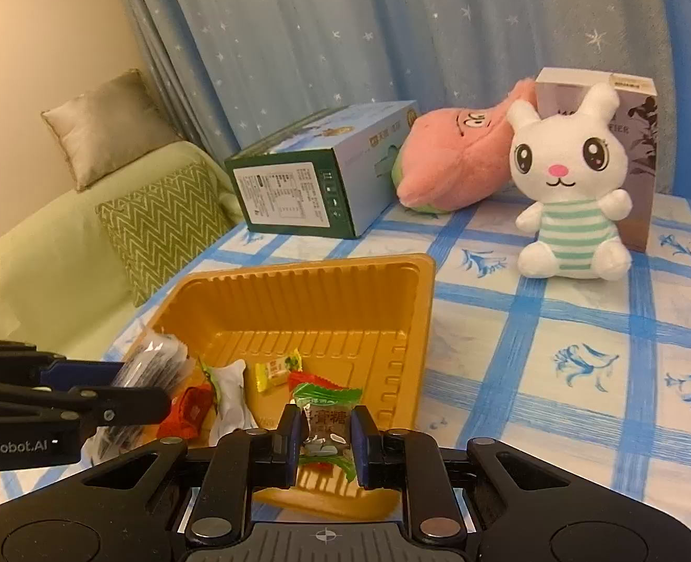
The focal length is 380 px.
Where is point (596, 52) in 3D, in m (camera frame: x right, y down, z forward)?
(0.344, -0.323, 0.384)

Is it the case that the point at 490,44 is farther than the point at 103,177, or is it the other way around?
the point at 103,177

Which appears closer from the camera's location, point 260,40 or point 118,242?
point 260,40

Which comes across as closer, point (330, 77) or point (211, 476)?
point (211, 476)

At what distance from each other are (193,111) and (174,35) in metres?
0.318

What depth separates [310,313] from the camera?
0.368 meters

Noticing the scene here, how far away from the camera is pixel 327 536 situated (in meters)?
0.052

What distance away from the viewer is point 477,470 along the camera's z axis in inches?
3.07

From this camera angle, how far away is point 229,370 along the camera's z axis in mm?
350

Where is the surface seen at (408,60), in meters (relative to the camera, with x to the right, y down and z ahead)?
(0.131, -0.453, 0.700)

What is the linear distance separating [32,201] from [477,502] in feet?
5.299

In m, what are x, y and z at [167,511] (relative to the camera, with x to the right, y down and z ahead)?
(-0.036, 0.046, 0.063)

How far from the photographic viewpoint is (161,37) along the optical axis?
110.5 centimetres

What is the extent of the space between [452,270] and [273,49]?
85.9 cm

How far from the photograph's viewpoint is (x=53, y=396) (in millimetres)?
118

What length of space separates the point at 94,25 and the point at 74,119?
48.9cm

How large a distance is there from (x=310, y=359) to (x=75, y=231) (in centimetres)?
114.0

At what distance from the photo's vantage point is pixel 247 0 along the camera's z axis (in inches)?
33.39

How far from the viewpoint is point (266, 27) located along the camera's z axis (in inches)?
34.47

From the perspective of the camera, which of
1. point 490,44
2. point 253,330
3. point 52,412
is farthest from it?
point 490,44

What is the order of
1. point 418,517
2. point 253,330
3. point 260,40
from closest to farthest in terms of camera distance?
point 418,517
point 253,330
point 260,40

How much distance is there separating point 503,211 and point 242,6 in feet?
3.067

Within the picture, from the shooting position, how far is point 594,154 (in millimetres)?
277
